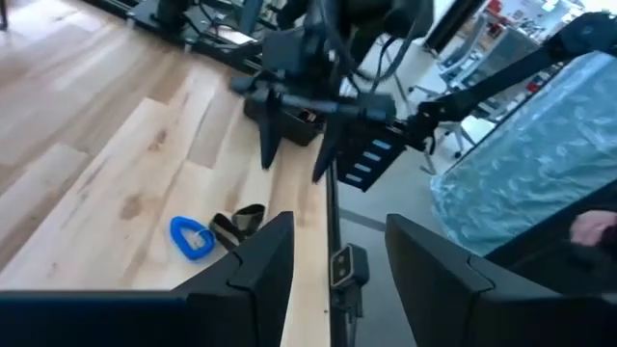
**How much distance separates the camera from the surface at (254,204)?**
roughly 41.4 cm

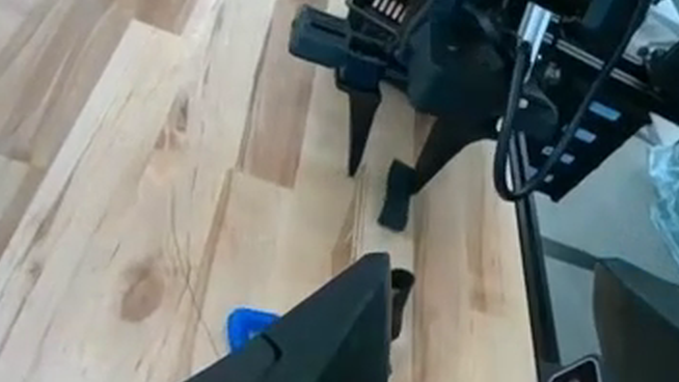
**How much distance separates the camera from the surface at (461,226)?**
roughly 46.4 cm

